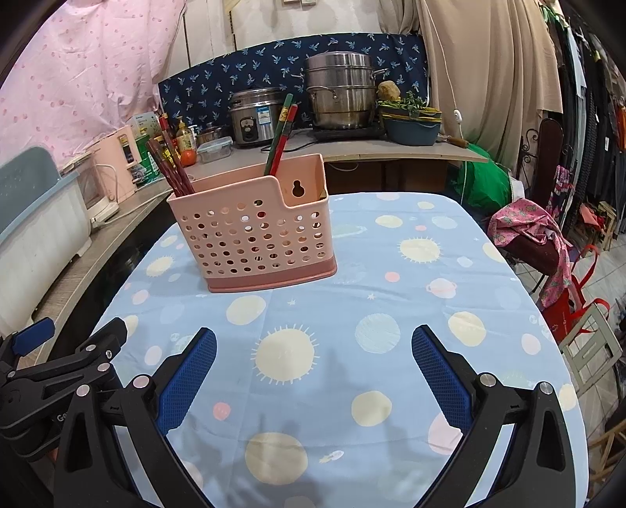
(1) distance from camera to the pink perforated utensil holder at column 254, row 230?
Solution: Around 26.5 cm
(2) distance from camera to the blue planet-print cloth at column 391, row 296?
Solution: Around 27.6 cm
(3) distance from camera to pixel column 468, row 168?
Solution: Around 80.0 cm
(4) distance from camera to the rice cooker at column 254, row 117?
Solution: Around 83.6 cm
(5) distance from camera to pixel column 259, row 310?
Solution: Around 28.6 cm
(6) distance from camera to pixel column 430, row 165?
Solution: Around 79.4 cm
